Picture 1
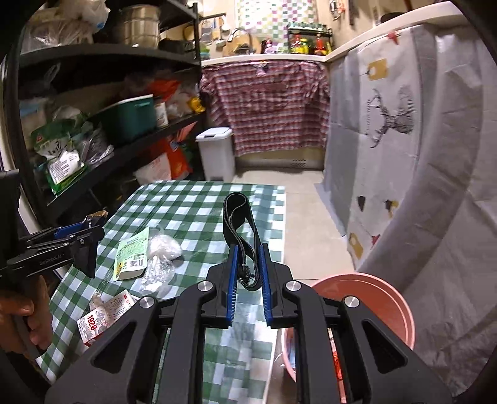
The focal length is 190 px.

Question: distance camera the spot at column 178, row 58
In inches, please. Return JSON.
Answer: {"answer_in": 27.9}

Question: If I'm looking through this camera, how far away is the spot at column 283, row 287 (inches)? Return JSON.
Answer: {"answer_in": 3.1}

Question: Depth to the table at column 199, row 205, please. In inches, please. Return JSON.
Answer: {"answer_in": 19.1}

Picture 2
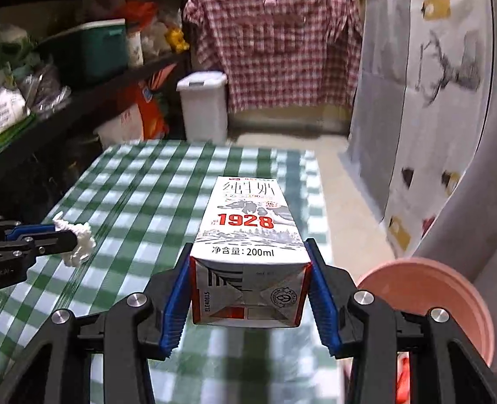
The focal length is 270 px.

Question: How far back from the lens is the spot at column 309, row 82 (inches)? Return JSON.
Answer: {"answer_in": 45.6}

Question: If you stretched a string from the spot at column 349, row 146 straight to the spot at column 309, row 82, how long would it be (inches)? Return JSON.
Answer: {"answer_in": 14.1}

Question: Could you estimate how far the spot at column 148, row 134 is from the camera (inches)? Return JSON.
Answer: {"answer_in": 36.9}

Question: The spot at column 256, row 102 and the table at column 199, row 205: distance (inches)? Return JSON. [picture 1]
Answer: {"answer_in": 35.6}

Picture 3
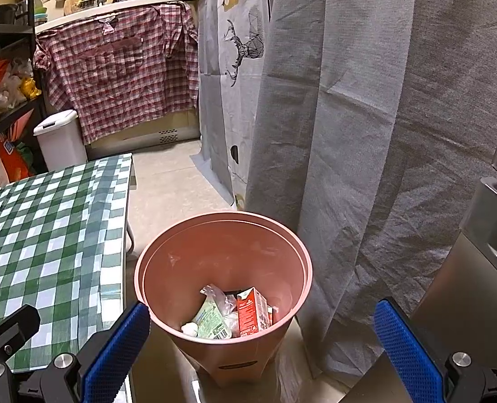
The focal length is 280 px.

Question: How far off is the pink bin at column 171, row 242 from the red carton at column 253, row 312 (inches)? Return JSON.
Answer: {"answer_in": 7.2}

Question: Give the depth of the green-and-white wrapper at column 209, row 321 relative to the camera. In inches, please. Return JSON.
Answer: {"answer_in": 18.2}

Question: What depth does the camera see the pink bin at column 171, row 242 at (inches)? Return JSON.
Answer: {"answer_in": 17.5}

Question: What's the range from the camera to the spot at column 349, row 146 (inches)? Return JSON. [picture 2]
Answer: {"answer_in": 47.3}

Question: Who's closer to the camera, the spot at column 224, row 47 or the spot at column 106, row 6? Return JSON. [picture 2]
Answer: {"answer": "spot at column 106, row 6"}

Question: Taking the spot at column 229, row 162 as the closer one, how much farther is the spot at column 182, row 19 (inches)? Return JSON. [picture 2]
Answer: {"answer_in": 18.5}

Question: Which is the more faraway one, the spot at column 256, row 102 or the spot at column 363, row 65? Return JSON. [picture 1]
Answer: {"answer": "spot at column 256, row 102"}

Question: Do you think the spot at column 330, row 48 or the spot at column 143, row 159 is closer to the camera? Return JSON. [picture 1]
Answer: {"answer": "spot at column 143, row 159"}

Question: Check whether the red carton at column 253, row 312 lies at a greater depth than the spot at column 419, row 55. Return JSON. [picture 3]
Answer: {"answer": true}

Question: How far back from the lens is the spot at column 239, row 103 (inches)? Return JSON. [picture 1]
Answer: {"answer_in": 43.4}

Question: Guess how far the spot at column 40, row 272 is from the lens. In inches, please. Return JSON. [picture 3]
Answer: {"answer_in": 12.1}

